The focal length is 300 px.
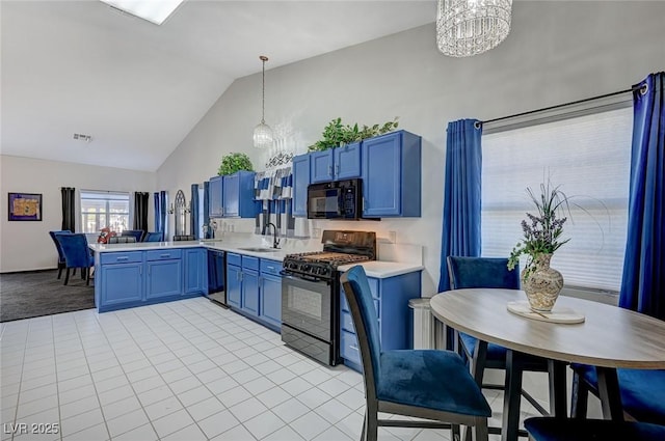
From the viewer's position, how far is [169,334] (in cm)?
340

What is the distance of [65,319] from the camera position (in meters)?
3.90

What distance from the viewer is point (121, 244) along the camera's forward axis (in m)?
4.84

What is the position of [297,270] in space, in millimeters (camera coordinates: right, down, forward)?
(-345, 494, 2941)

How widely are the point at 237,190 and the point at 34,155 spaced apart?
616 centimetres

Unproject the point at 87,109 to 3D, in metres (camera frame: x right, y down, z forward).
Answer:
(-4.66, -2.12, 5.66)

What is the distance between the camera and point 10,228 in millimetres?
6965

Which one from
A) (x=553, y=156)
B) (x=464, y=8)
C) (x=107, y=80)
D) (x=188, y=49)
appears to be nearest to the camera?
(x=464, y=8)

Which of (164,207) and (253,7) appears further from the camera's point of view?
(164,207)

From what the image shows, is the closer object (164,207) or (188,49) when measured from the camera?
(188,49)

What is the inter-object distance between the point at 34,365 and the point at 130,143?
5.93 metres

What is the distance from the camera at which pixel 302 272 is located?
9.46 ft

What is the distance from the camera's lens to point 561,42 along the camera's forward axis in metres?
2.10

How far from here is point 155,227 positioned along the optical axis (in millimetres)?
8922

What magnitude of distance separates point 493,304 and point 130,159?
30.2 ft

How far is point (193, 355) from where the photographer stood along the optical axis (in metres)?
2.88

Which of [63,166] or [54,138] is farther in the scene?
[63,166]

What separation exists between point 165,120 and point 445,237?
258 inches

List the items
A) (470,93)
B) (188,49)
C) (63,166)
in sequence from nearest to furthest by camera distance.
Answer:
(470,93), (188,49), (63,166)

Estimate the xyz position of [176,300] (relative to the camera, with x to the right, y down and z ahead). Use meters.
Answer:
(-2.53, 1.29, 4.80)

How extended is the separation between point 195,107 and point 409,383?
6.69 m

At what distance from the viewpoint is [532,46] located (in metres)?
2.22

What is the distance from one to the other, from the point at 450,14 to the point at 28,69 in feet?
20.3
